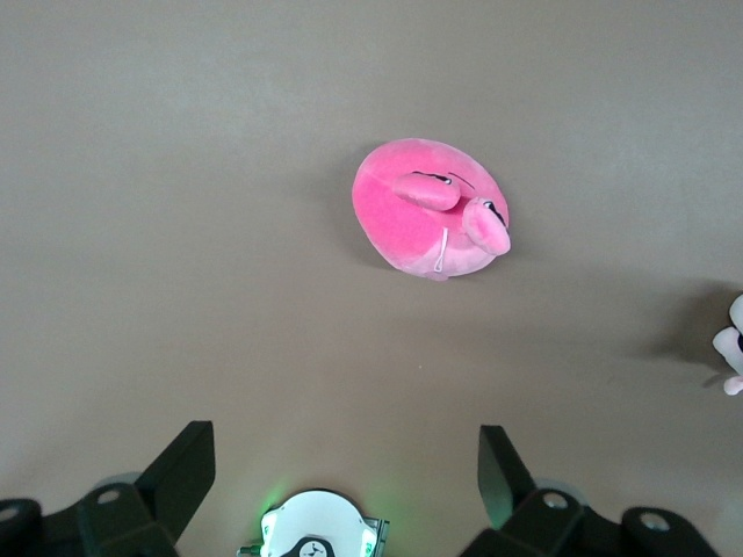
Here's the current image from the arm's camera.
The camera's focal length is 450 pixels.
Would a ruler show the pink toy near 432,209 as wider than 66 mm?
Yes
